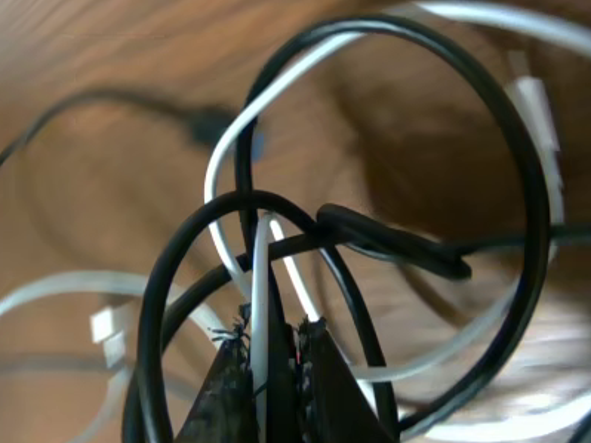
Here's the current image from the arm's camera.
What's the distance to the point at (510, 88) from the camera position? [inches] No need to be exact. Roughly 5 inches from the viewpoint.
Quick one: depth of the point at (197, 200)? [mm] Looks like 190 millimetres.
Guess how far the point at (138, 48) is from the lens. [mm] The point at (138, 48) sits about 204 millimetres away.
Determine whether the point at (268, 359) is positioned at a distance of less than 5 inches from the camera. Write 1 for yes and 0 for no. 1
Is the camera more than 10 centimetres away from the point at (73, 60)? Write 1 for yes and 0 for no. 1
